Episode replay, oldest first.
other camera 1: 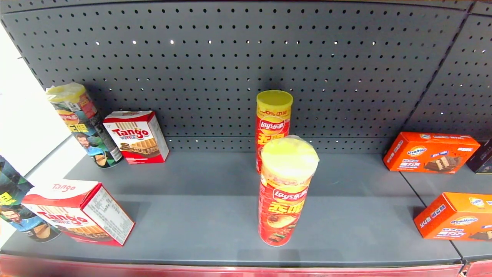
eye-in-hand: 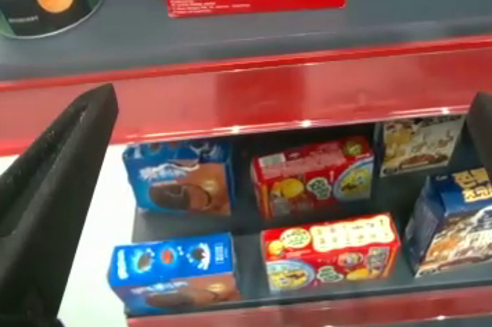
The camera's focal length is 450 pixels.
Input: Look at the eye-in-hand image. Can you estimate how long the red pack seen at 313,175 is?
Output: 14.8 centimetres
